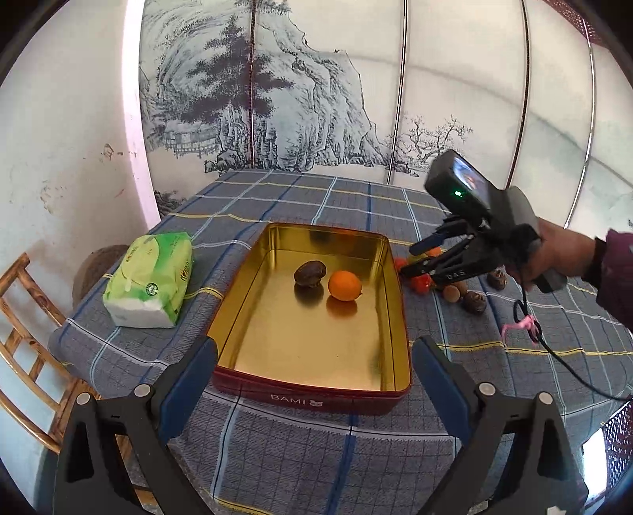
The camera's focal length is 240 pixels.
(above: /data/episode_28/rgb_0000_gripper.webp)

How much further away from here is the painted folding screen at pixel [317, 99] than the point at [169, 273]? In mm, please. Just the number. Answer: 403
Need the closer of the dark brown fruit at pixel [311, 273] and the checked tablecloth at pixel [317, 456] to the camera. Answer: checked tablecloth
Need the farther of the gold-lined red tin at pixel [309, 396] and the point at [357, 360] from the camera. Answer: point at [357, 360]
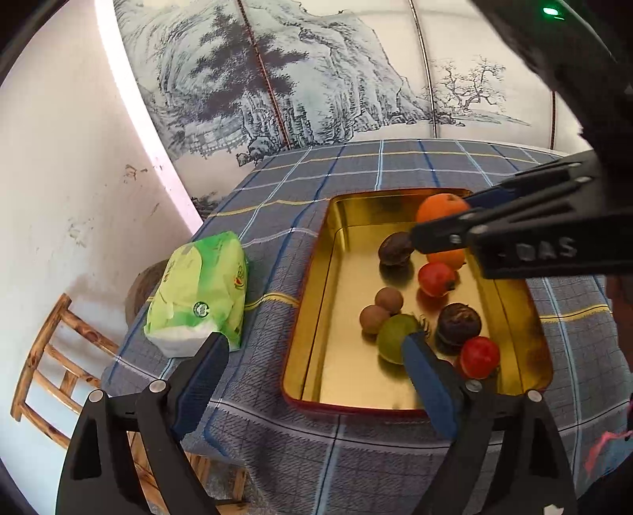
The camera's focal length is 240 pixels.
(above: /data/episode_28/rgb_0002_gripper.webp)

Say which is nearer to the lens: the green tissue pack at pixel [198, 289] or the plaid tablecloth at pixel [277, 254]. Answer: green tissue pack
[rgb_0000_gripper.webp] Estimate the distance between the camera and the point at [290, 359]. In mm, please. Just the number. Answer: 235
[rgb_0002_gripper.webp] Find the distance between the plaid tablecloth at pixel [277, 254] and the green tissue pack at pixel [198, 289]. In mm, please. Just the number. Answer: 104
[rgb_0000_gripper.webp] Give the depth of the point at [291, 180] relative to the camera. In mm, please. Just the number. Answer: 663
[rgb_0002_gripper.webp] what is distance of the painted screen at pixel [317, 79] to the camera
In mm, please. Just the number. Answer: 575
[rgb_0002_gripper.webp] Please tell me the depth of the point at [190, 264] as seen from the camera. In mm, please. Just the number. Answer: 229
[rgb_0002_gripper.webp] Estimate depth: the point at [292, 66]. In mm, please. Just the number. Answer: 545
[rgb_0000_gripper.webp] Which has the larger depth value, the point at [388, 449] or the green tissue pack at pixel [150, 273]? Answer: green tissue pack at pixel [150, 273]
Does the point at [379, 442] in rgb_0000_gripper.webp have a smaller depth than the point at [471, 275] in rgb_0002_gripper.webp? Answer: Yep.
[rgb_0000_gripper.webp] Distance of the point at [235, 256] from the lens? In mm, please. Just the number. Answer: 332
